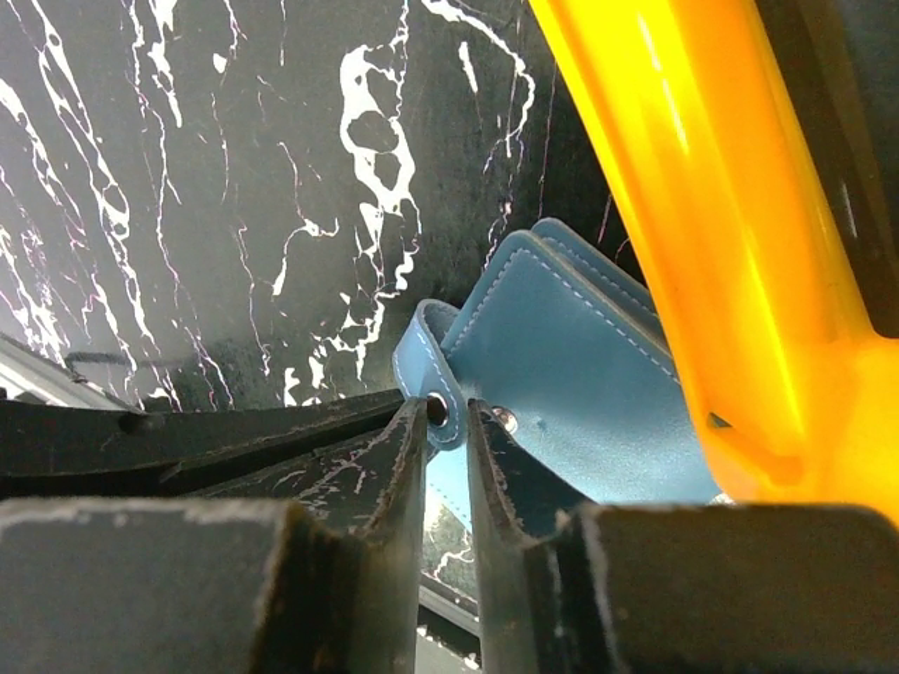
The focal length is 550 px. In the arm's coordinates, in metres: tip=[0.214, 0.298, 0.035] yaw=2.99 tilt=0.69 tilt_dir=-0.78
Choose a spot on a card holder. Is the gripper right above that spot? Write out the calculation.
Card holder: pixel (554, 340)
Going straight down, the gripper lands at: (496, 373)
Error right in the picture ≈ 0.026 m
Error up in the picture ≈ 0.028 m
Picture right, in the arm's axes = (cos(yaw), sin(yaw)) = (cos(2.99), sin(2.99)) = (-0.989, 0.151)
Picture up, in the arm's axes = (-sin(yaw), cos(yaw)) = (-0.151, -0.989)
Move = error right · picture right + error up · picture up = 0.026 · (-0.989, 0.151) + 0.028 · (-0.151, -0.989) = (-0.030, -0.024) m
New position = tip + move = (0.214, 0.298) + (-0.030, -0.024) = (0.184, 0.274) m
Length of the move = √((-0.030)² + (-0.024)²) = 0.038 m
Lined up (within 0.02 m)? 0.038 ≥ 0.02, so no
